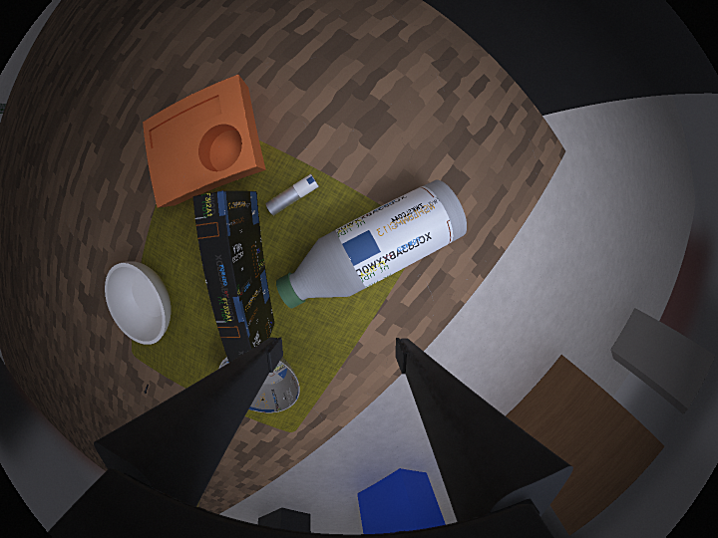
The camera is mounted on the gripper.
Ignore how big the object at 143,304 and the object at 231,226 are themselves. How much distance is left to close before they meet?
8.9 cm
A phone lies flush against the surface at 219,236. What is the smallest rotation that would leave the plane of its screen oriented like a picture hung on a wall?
90°
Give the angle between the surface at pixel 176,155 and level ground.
0°
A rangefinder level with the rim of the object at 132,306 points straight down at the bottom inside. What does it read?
3.4 cm
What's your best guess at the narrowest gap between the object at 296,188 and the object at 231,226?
1.0 cm
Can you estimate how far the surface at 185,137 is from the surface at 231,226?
10.9 cm
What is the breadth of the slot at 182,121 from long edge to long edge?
2.1 cm
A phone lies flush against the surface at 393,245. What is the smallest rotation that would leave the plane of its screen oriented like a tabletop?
2°
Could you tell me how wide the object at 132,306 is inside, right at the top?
9.0 cm
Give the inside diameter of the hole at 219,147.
4.2 cm
